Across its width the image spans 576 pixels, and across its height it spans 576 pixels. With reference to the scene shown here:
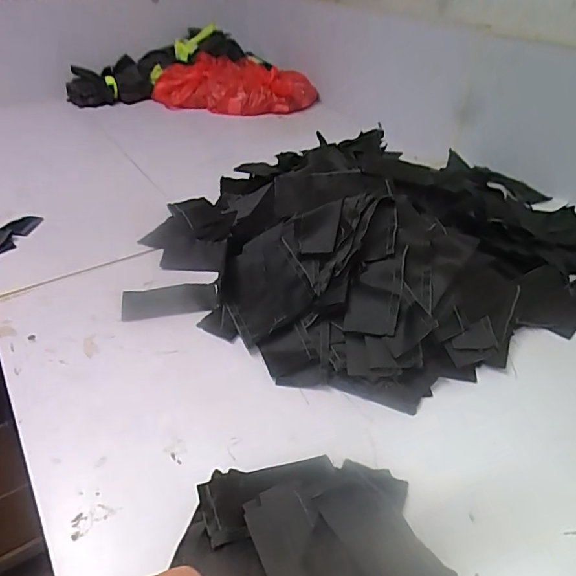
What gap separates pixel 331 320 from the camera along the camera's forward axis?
51.6cm

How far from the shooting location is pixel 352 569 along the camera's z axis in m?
0.325

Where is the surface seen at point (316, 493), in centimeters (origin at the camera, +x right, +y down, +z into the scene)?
(2.3, 16.3, 36.8)

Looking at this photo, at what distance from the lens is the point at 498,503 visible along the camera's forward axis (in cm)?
38.6

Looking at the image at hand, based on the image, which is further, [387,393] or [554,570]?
[387,393]

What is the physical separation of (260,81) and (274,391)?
1009 millimetres

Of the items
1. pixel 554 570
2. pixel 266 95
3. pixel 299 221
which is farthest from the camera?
pixel 266 95

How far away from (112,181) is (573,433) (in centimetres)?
106.0

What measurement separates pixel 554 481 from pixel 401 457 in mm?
131

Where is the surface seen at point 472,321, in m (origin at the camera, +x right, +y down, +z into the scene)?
(0.203, 0.037, 0.511)

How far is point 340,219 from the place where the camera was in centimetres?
52.8

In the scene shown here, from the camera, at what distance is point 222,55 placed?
1.292m

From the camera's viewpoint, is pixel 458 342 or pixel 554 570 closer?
pixel 554 570

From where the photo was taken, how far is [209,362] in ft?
1.665

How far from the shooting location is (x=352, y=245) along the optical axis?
516 millimetres

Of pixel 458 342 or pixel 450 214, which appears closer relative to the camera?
pixel 458 342

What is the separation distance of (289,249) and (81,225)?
0.855 m

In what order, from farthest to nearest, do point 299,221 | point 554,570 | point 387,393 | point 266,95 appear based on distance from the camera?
point 266,95 → point 299,221 → point 387,393 → point 554,570

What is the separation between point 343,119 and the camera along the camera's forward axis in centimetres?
128.6

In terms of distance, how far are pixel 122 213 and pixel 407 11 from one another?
2.857 ft

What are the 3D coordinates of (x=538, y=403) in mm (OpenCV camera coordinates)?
(251, 116, 465)

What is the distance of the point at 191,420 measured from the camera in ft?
1.460

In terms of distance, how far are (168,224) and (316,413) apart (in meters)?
0.433
